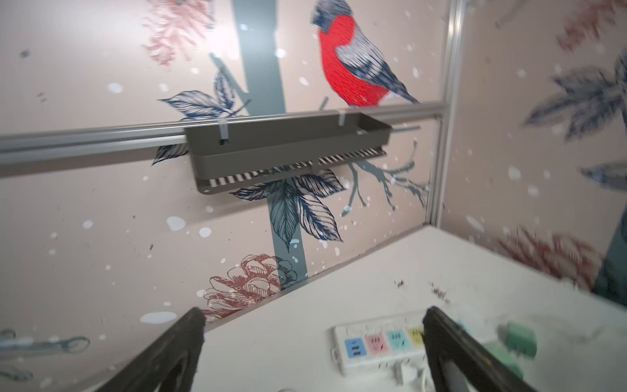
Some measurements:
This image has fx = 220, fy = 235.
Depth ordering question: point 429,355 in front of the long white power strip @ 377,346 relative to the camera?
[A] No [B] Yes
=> [B] Yes
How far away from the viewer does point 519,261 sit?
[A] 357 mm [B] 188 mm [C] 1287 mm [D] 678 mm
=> [D] 678 mm
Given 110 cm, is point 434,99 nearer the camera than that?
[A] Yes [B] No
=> [A] Yes
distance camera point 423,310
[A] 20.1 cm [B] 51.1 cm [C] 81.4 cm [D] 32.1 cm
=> [B] 51.1 cm
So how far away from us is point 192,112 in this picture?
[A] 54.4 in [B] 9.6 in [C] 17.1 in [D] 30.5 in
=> [C] 17.1 in
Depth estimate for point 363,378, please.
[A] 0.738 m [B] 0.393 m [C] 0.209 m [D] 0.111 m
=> [B] 0.393 m
